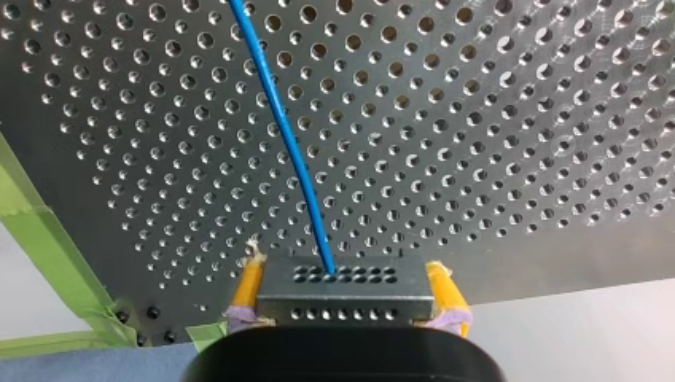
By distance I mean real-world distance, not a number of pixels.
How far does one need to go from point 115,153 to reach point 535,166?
0.270 m

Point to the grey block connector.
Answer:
(343, 300)

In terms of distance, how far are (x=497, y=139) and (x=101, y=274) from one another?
31.1cm

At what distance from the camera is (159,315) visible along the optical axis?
401mm

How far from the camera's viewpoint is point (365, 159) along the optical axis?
30.7cm

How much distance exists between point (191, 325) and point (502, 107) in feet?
0.979

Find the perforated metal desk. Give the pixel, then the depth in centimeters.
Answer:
(478,120), 29.0 centimeters

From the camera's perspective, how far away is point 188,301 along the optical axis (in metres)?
0.390

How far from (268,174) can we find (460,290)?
0.172 meters

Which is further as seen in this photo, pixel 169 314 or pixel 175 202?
pixel 169 314

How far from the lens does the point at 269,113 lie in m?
0.292

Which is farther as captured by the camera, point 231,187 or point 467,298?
point 467,298

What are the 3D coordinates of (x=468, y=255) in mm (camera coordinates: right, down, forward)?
(94, 37, 347)

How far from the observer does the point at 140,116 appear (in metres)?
0.297

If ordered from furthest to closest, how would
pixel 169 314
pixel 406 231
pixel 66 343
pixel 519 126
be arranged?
1. pixel 66 343
2. pixel 169 314
3. pixel 406 231
4. pixel 519 126

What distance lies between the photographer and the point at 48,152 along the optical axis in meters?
0.316

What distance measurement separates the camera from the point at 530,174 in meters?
0.308

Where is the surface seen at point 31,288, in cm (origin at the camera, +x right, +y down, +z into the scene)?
(-25.4, 6.9, 39.6)

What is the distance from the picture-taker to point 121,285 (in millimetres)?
384
